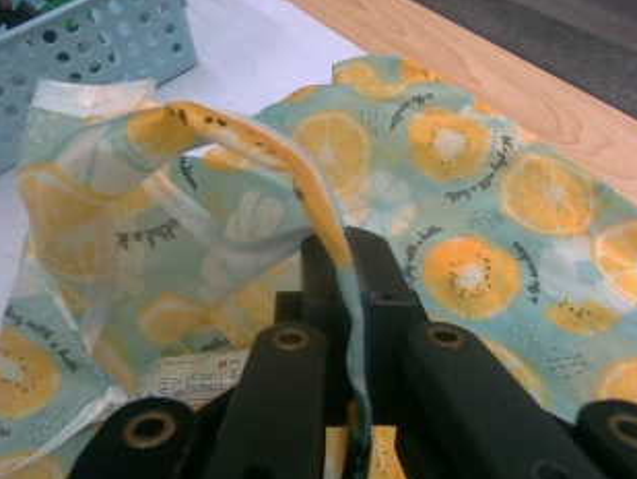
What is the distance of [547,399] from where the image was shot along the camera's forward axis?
0.201 m

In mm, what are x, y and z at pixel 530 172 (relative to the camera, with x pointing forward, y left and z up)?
(248, -115, 37)

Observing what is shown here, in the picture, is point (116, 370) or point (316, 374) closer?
point (316, 374)

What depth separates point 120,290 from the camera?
16.6 centimetres

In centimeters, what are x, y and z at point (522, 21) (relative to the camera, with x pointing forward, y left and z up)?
(134.4, -60.2, 64.4)

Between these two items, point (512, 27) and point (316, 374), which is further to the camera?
point (512, 27)

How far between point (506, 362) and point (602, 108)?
8.50 inches

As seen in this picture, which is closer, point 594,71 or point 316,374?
point 316,374

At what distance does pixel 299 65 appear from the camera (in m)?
0.345

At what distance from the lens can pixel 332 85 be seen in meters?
0.271

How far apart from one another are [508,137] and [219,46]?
0.778ft

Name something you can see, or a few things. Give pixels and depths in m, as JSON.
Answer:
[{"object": "lemon-print bag", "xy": [483, 201], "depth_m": 0.250}]

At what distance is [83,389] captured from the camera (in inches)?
7.37

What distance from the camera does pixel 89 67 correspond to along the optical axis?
29.4 cm

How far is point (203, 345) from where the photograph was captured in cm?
20.4

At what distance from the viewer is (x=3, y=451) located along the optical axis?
0.598 feet

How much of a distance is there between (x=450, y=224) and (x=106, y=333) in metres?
0.181

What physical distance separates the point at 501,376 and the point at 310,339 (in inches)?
1.13
